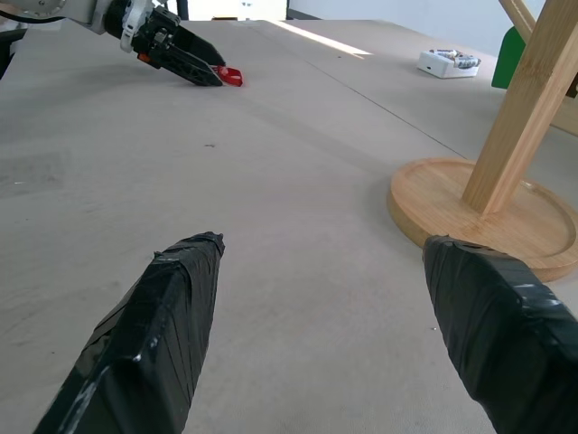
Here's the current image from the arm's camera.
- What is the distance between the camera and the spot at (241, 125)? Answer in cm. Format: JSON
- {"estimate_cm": 34.0}
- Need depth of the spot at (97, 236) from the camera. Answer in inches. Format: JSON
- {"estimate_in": 8.1}
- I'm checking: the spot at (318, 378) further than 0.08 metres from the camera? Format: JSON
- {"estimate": true}
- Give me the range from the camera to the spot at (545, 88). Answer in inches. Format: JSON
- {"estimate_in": 6.8}
